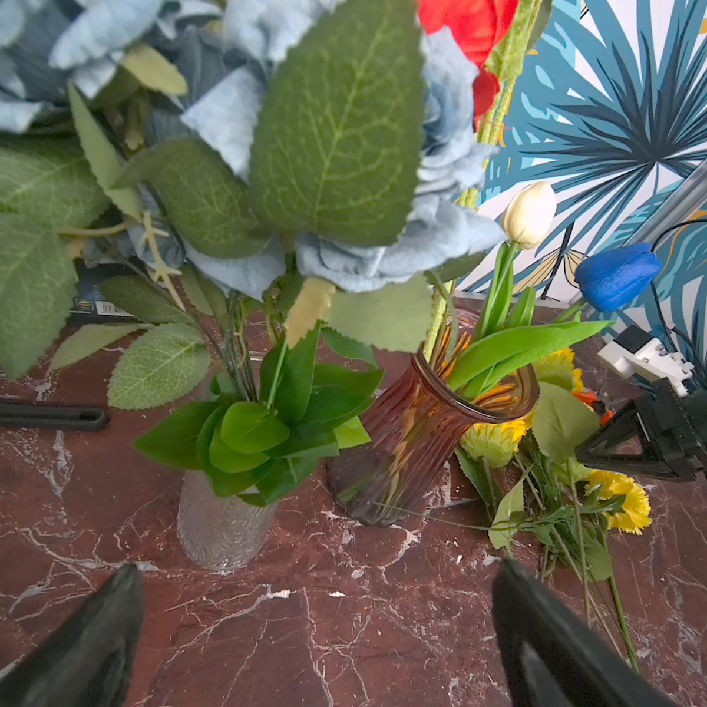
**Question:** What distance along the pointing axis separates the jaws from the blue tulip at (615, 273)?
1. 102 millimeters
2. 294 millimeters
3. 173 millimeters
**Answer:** 3. 173 millimeters

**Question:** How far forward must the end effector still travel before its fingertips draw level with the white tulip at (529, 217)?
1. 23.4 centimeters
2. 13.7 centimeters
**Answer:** 1. 23.4 centimeters

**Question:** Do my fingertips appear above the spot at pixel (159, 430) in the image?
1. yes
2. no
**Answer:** 2. no

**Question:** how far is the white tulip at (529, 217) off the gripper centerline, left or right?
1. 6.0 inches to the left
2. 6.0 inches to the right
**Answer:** 2. 6.0 inches to the right

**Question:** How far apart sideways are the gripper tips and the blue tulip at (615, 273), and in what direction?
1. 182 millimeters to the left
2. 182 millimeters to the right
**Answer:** 2. 182 millimeters to the right

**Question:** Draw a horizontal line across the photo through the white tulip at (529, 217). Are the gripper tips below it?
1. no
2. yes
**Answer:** 2. yes

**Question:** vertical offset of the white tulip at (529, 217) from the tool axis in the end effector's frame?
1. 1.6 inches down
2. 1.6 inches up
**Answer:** 2. 1.6 inches up

